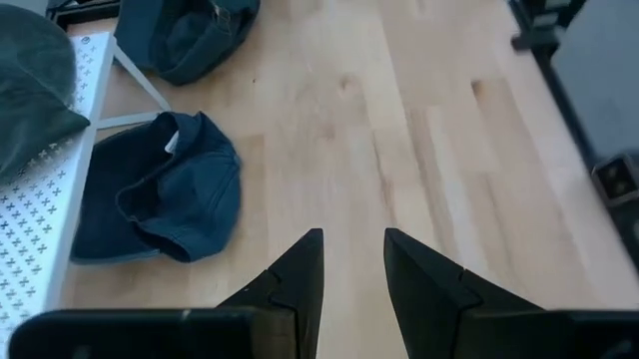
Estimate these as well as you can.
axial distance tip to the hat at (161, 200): 10.4 inches
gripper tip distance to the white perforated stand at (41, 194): 11.3 inches
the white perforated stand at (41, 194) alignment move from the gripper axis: 9.6 inches to the left / 1.7 inches down
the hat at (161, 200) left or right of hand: left
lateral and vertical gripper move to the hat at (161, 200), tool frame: 8.2 inches to the left / 3.9 inches down
